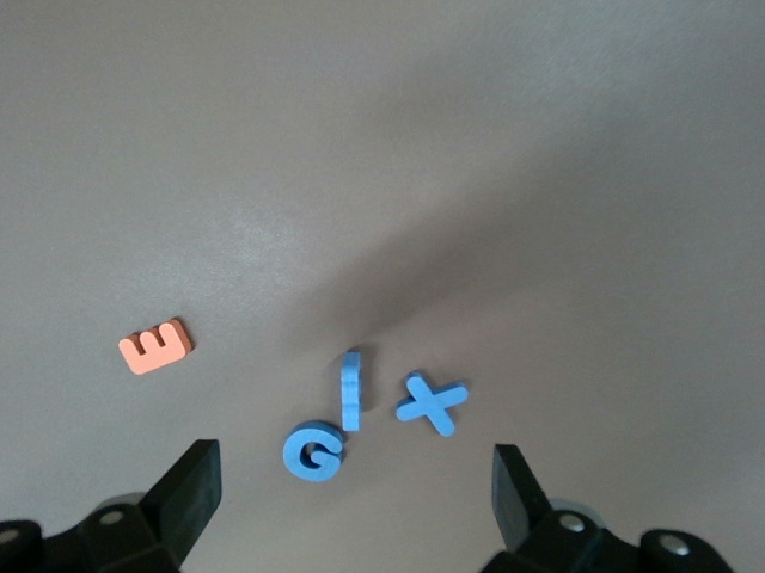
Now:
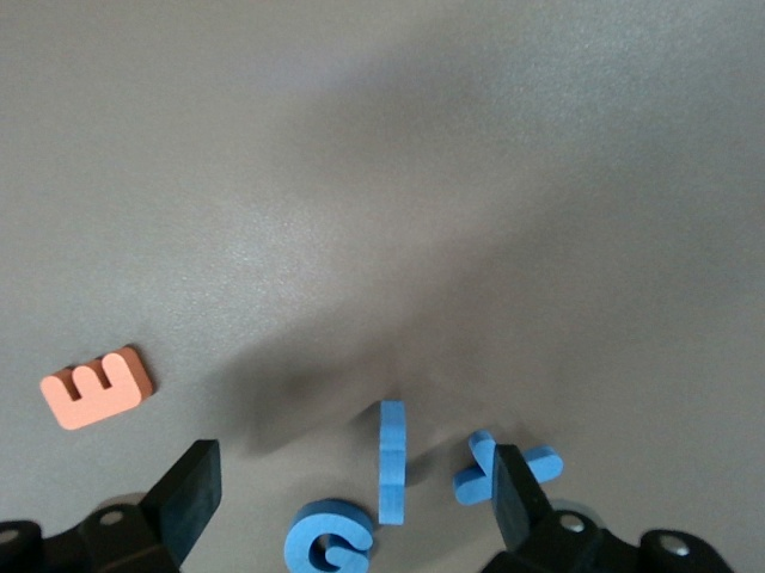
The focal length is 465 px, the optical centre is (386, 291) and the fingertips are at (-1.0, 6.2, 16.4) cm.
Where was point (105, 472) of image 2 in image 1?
[161, 404]
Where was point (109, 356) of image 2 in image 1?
[163, 325]
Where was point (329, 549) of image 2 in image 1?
[313, 453]
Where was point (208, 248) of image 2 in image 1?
[227, 251]
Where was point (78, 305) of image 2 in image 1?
[140, 291]
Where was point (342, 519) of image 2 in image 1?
[321, 432]
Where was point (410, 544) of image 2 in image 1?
[368, 451]
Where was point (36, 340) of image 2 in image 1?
[113, 315]
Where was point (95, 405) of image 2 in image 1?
[154, 357]
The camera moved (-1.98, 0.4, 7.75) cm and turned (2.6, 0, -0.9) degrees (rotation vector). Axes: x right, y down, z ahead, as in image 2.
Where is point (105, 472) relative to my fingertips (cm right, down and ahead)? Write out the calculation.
In image 1: (161, 404)
Lens distortion: small
With the camera's turn undone = (161, 404) rotated by (-2.6, 0, 0.9) degrees = (156, 423)
Disparity in x = 156 - 105 = 51 px
Pixels from centre = 156 - 386 = -230 px
Depth = (focal length * move right - pixels from centre * move ahead) / disparity = (465 * (-1.98) - (-230) * 7.75) / 51 = (-920.7 - (-1782.5)) / 51 = 861.8 / 51 = 16.9 cm
Right of the camera ~ -10.4 cm
Down from the camera ~ 6.6 cm
Offset = (right, down, depth) - fingertips = (-10.4, 6.6, 16.9) - (-1.0, 6.2, 16.4) = (-9.4, 0.4, 0.5) cm
Between the fingers? no
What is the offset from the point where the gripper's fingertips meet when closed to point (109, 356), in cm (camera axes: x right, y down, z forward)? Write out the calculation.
In image 1: (163, 325)
Lens distortion: small
With the camera's turn undone = (163, 325) rotated by (-2.6, 0, 0.9) degrees = (161, 343)
Disparity in x = 161 - 109 = 52 px
Pixels from centre = 161 - 386 = -225 px
Depth = (focal length * move right - pixels from centre * move ahead) / disparity = (465 * (-1.98) - (-225) * 7.75) / 52 = (-920.7 - (-1743.75)) / 52 = 823.05 / 52 = 15.8 cm
Right of the camera = (x - centre x) * depth / focal length = (109 - 386) * 15.8 / 465 = -9.4 cm
Down from the camera = (y - centre y) * depth / focal length = (356 - 291) * 15.8 / 465 = 2.2 cm
Offset = (right, down, depth) - fingertips = (-9.4, 2.2, 15.8) - (-1.0, 6.2, 16.4) = (-8.4, -4.0, -0.6) cm
Between the fingers? no
